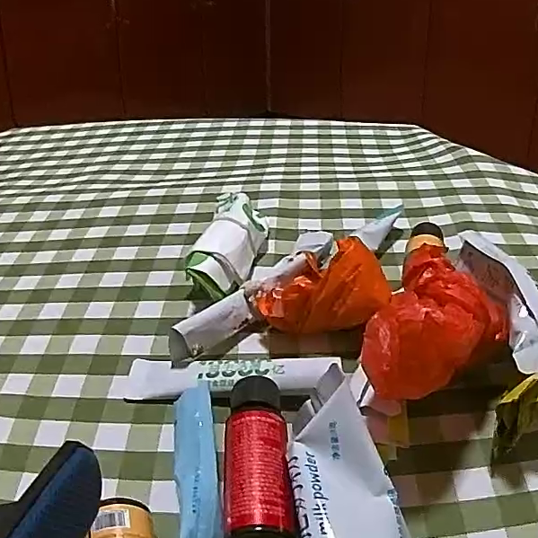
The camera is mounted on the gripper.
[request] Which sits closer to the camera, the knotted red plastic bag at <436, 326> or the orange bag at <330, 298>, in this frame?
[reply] the knotted red plastic bag
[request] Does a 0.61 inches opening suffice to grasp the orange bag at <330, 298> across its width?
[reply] nope
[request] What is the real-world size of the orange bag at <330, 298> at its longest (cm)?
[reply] 5.6 centimeters
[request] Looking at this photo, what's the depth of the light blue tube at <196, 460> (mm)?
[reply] 197 millimeters
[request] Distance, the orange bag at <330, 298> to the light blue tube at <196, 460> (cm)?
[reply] 9.4 centimeters
